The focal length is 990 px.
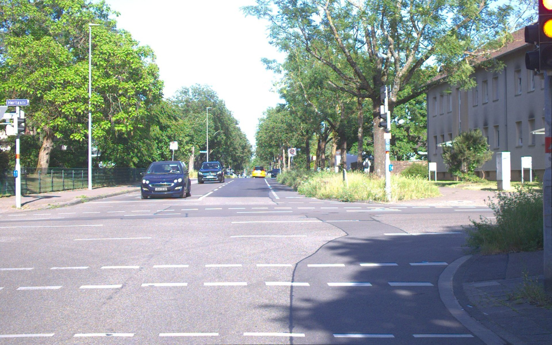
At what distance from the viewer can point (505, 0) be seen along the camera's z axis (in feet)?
136

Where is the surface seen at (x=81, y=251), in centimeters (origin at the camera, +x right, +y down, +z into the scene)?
(-313, 132, 1599)

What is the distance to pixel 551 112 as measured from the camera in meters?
49.2

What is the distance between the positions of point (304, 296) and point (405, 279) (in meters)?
1.97

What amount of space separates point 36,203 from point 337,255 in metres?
20.0

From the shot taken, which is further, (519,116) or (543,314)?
(519,116)

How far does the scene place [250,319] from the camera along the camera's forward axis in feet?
30.1

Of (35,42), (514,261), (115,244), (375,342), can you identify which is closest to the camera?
(375,342)

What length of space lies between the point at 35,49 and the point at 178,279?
4110 cm

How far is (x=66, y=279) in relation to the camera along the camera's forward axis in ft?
40.2

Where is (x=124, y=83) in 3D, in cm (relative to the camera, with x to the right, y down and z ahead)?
(-811, -461, 5331)

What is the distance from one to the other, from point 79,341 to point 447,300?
4133 mm

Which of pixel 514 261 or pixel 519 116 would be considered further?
pixel 519 116

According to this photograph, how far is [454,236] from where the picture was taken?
18.5 meters

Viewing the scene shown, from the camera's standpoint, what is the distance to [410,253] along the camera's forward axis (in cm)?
1497

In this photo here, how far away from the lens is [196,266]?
1346 centimetres

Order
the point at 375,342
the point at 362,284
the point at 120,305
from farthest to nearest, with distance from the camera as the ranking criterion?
the point at 362,284, the point at 120,305, the point at 375,342

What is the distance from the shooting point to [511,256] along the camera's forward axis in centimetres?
1384

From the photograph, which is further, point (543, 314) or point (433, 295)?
point (433, 295)

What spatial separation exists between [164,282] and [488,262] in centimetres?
460

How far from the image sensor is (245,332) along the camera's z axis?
8453mm

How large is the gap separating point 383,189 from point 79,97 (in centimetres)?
2258

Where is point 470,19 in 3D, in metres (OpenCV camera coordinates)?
(7.27, -5.49, 36.43)
